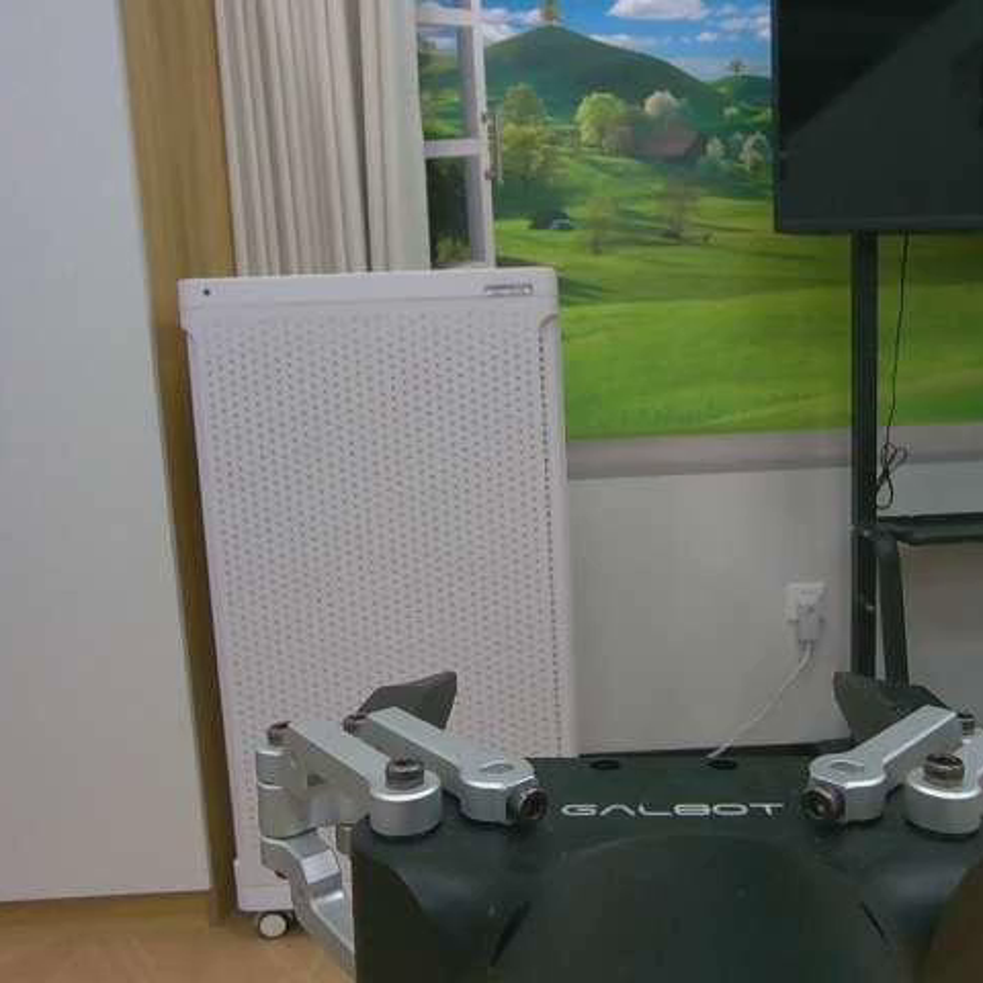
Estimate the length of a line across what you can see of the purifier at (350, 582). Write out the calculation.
Actual size ≈ 54.8 cm
Edge pixels: (212, 596), (567, 561)
Apparent size = √((567 - 212)² + (596 - 561)²) = 357 px
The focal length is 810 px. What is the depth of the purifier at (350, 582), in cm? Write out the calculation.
Depth = focal length × actual size / apparent size = 810 × 54.8 / 357 = 124.3 cm
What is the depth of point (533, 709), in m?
1.27
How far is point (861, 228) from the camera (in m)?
1.45
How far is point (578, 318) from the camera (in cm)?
169.7
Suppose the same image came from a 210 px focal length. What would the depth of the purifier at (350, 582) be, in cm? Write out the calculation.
Depth = focal length × actual size / apparent size = 210 × 54.8 / 357 = 32.2 cm
